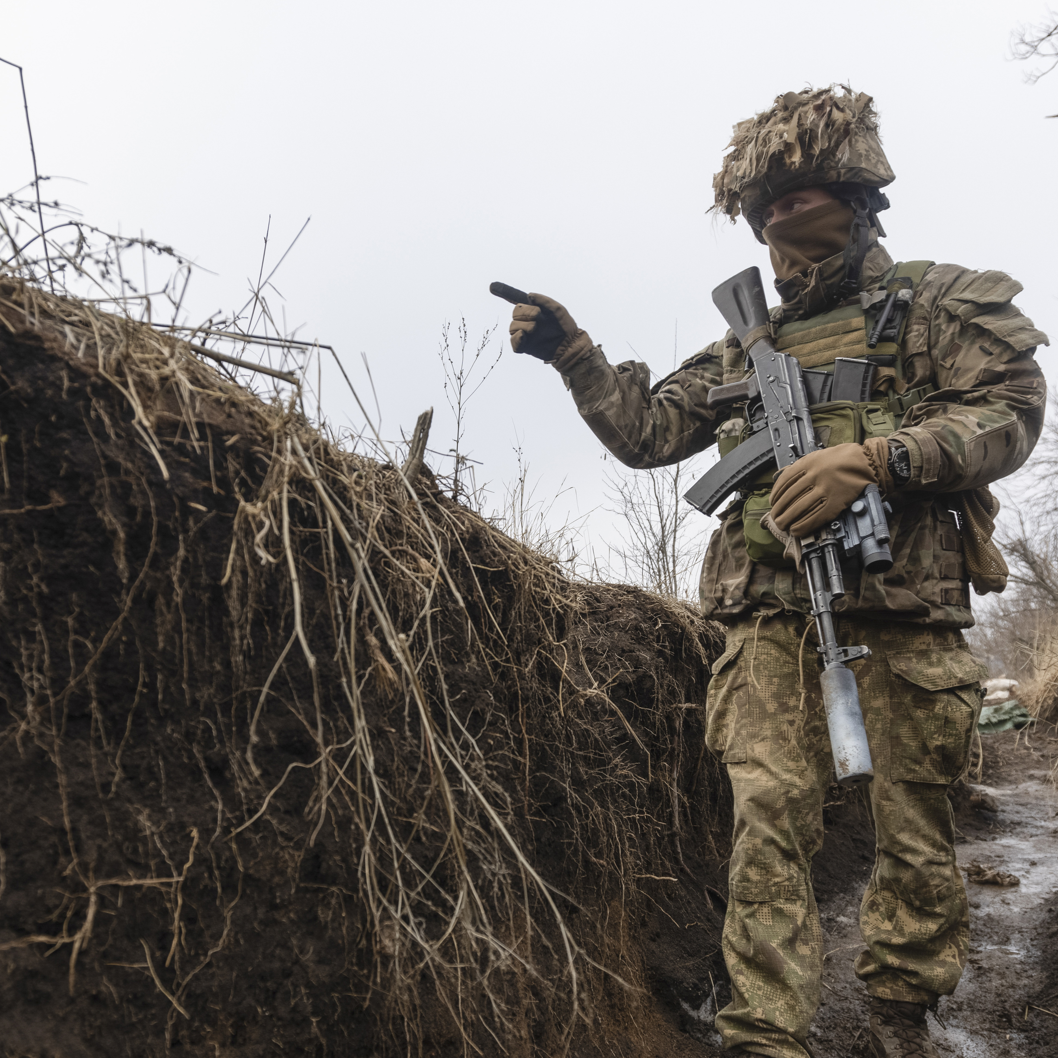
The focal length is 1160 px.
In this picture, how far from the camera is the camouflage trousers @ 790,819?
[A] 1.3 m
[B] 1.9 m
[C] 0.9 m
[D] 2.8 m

B

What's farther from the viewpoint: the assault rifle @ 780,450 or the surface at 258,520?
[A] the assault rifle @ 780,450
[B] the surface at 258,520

A

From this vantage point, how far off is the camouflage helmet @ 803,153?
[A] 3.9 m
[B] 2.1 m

B

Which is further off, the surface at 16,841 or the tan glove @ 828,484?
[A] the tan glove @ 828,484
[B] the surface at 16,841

A

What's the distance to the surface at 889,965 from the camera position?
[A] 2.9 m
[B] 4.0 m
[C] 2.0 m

C

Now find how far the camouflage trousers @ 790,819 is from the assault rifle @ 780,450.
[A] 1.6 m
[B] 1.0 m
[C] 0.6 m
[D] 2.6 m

C

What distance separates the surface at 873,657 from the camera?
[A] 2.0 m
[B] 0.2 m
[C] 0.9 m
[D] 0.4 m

A

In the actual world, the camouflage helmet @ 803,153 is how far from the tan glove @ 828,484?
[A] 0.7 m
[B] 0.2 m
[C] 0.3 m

A

